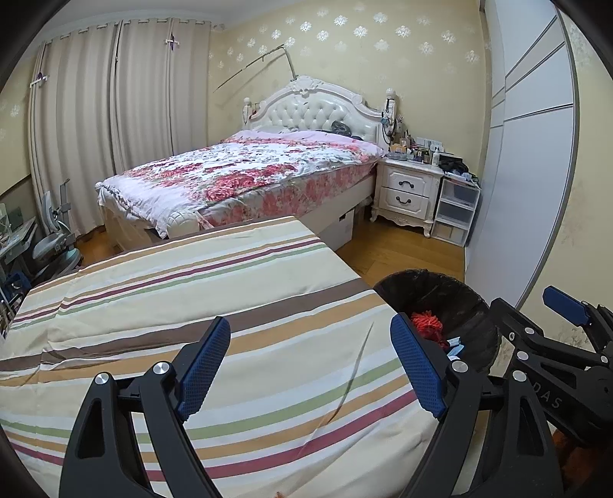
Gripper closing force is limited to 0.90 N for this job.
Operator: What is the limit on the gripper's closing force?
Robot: 0.90 N
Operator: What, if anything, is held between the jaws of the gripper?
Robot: Nothing
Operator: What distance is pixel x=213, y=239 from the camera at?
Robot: 0.440 m
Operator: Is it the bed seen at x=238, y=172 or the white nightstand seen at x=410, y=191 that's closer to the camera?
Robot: the bed
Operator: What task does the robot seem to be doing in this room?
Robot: Possibly putting laundry in a basket
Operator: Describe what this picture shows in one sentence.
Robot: Black gripper jaws with blue pads reach over a striped bed cover, with a dark round container holding red fabric beside it and a second bed with a floral cover and a white nightstand in the background.
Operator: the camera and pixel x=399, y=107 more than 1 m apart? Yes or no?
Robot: yes
